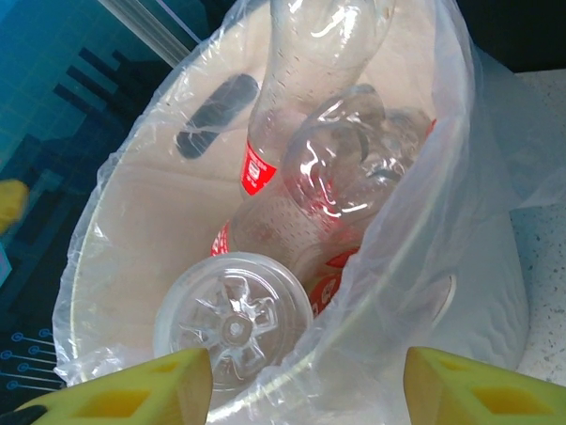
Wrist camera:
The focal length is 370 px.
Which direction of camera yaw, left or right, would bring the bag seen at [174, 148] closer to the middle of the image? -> left
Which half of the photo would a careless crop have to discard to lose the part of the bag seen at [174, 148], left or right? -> left
